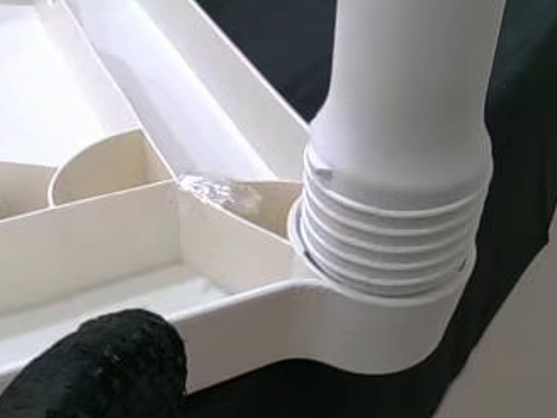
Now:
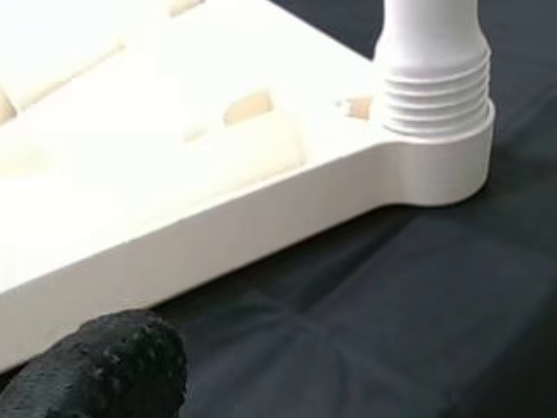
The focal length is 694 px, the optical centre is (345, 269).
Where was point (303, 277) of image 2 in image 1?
hidden
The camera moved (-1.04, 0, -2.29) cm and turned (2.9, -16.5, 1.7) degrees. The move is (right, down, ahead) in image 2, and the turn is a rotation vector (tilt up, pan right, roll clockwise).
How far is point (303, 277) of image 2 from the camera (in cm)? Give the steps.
Match in image 1: hidden, so can't triangulate
Depth ~ 27.1 cm
